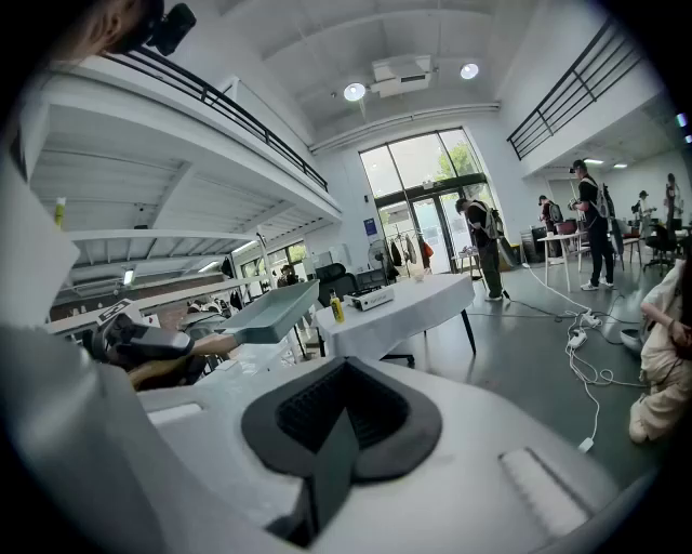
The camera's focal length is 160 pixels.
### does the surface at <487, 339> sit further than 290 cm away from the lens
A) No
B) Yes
A

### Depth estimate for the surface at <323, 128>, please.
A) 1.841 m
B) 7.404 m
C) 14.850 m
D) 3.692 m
D

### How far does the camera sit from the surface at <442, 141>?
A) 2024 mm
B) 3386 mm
B

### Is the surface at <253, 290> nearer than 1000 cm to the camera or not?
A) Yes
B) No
A

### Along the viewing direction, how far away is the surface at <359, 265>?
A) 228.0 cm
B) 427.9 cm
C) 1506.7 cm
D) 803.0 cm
B

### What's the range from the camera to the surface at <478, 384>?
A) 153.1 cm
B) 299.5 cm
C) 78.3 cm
C

